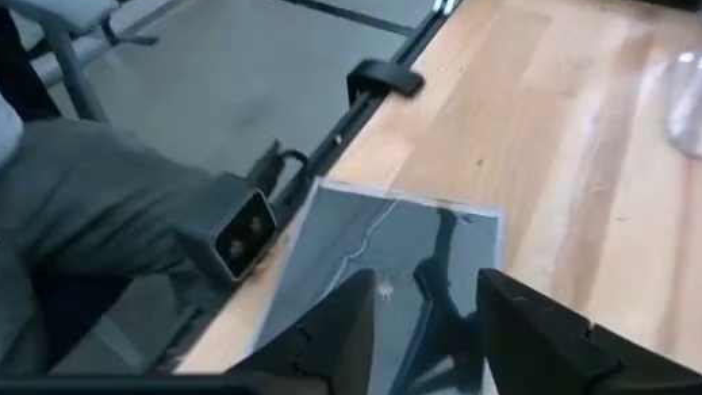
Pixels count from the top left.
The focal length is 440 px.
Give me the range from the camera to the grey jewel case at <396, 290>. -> 24.9 centimeters.
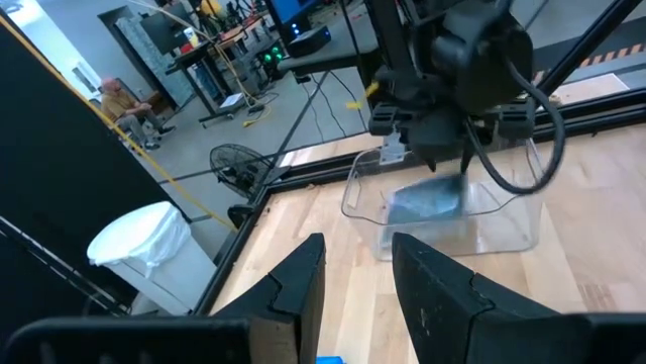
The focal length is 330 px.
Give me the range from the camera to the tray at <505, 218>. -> 39.5 centimeters.
